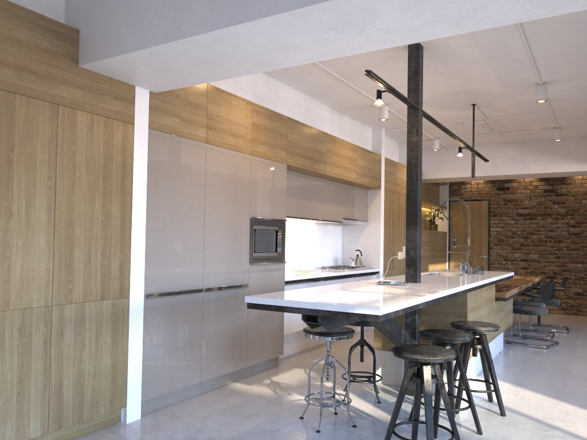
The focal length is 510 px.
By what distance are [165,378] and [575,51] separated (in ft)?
13.9

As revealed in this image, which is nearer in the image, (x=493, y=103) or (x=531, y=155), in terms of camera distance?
(x=493, y=103)

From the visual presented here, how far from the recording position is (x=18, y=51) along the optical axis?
273 cm

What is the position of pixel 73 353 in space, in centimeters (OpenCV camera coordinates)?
(-131, 75, 302)

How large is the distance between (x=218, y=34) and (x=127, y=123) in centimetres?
113

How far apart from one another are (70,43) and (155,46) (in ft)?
2.16

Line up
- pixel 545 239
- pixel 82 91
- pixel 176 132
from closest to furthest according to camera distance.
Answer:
1. pixel 82 91
2. pixel 176 132
3. pixel 545 239

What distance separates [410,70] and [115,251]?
8.91ft

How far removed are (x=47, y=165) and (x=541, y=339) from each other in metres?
6.11

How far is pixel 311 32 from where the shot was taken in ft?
8.21

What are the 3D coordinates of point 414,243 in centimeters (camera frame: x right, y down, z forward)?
(98, 13, 412)

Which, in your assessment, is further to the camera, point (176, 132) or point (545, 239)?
point (545, 239)

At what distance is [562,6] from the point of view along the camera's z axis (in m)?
2.18

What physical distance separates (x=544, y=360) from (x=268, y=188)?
3498 millimetres

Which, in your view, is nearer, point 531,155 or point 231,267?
point 231,267

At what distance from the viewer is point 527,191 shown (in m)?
9.58

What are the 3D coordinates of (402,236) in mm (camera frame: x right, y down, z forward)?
(1711, 133, 7965)

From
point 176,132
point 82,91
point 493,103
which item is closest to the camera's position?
point 82,91

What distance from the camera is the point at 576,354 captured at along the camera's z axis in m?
5.79

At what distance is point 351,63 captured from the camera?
15.3 ft

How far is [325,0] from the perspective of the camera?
2.18 metres

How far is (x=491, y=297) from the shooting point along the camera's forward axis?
16.3 ft

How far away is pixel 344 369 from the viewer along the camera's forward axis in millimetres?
3410
